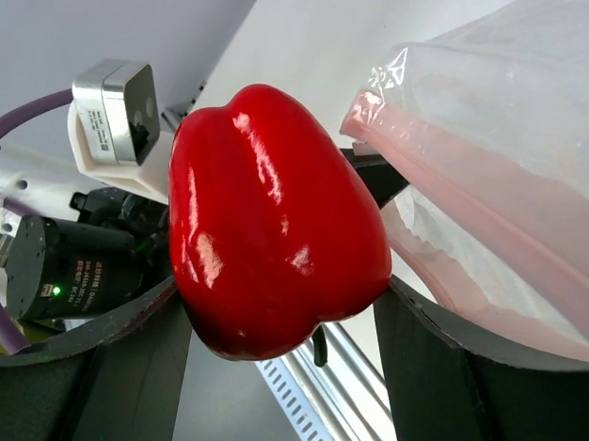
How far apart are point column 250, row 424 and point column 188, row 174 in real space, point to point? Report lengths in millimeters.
468
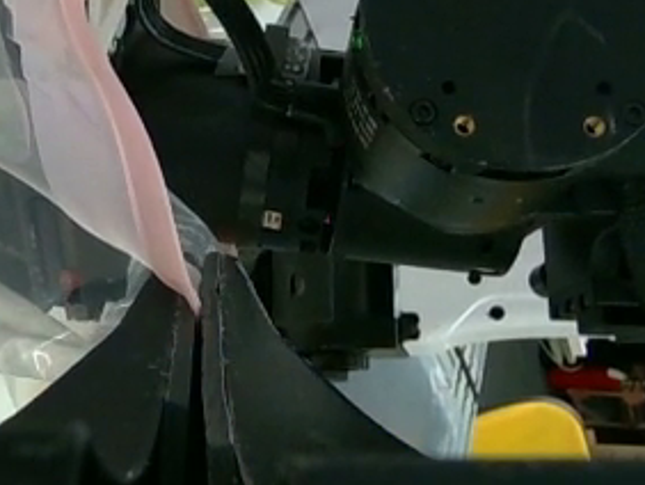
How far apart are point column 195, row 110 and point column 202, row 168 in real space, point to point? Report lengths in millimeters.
15
